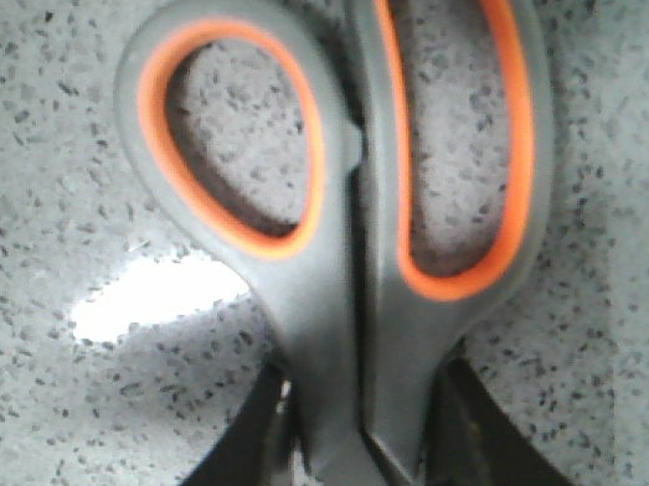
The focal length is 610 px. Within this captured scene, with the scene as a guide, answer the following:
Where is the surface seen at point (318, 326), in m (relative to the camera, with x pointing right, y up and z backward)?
(-0.001, -0.014, -0.103)

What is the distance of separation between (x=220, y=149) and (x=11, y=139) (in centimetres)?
4.0

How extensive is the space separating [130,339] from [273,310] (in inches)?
1.46

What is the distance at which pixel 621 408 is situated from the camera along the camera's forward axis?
4.74 inches

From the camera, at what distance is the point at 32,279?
0.404 feet

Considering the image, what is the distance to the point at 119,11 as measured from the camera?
0.112 m

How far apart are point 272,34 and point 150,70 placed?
2.1cm

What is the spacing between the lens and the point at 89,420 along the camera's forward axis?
5.05 inches

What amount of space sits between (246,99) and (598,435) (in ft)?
0.313

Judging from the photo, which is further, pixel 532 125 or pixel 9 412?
pixel 9 412

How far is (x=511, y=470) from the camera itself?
76 mm

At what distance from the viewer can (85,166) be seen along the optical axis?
0.387ft

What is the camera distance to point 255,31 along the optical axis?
0.327 ft

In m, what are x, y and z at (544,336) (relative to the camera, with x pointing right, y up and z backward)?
(0.043, -0.018, -0.119)

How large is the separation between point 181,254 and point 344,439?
1.83 inches

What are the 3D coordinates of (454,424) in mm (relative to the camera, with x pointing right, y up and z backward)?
(19, -27, -90)

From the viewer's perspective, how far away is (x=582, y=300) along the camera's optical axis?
0.383 feet

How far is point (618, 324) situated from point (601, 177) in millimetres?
29

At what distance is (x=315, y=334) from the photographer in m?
0.103

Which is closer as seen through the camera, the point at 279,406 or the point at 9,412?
the point at 279,406
